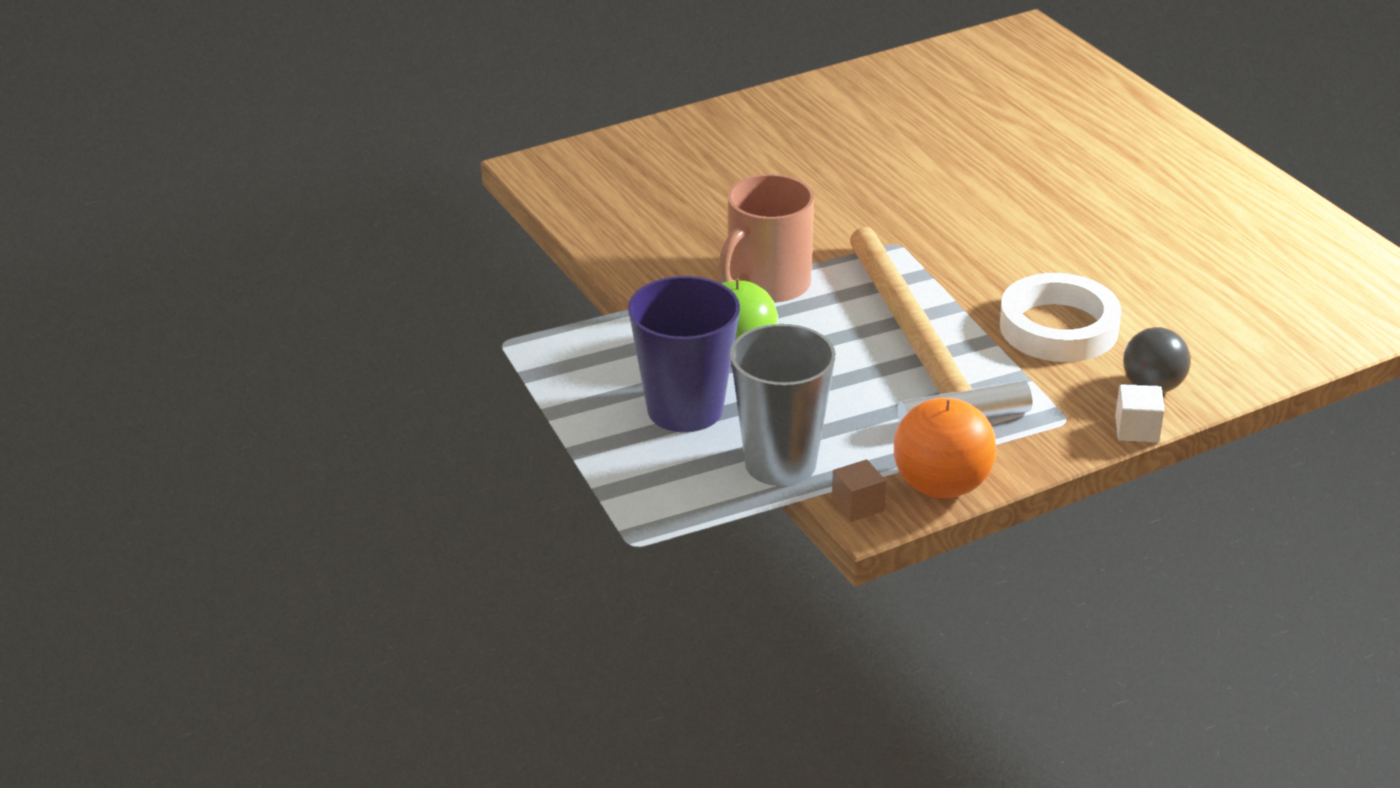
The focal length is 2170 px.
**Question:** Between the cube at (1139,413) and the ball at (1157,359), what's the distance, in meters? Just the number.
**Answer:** 0.06

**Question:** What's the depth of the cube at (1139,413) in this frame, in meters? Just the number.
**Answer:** 1.78

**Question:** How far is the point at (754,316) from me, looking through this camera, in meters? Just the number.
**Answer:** 1.86

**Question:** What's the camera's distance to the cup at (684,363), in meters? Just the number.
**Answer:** 1.76

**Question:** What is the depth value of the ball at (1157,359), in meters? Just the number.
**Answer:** 1.82

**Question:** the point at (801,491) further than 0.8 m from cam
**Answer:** yes

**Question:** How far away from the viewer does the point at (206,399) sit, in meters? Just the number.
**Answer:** 3.04

